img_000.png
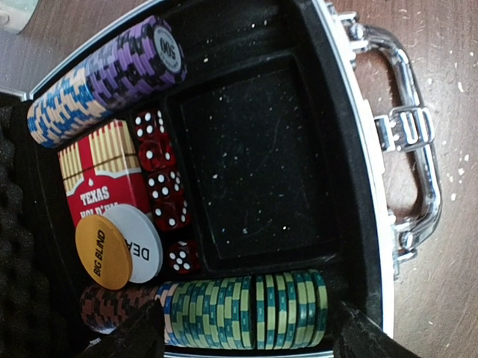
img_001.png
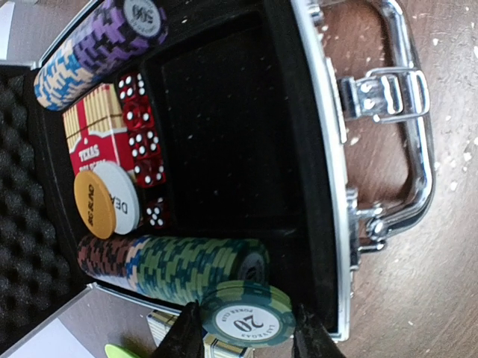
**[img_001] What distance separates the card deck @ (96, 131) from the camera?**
136 millimeters.

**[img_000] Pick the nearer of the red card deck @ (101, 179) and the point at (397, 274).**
The point at (397, 274).

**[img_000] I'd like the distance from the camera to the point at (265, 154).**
126 millimeters.

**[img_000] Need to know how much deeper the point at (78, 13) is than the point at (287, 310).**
56 millimeters.

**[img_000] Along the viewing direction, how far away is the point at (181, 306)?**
113 millimeters.

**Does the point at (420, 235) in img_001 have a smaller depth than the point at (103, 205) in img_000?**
Yes.

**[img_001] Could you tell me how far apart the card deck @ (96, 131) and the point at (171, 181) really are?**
62 millimeters.

